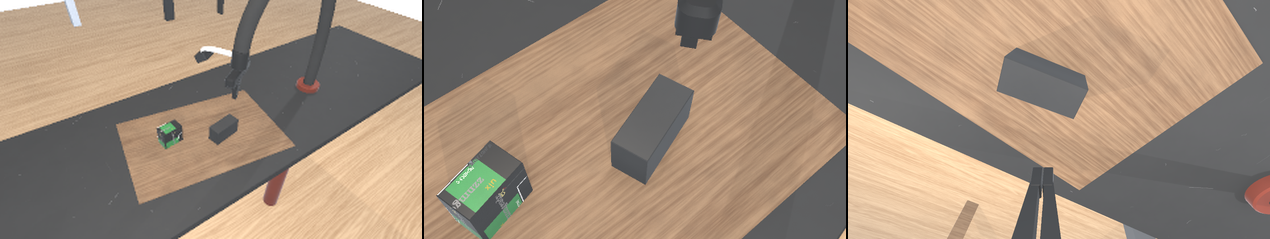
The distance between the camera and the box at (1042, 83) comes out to 202 millimeters.
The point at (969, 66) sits 251 millimeters from the camera.
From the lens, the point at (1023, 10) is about 214 millimeters away.
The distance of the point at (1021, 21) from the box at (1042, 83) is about 83 millimeters.
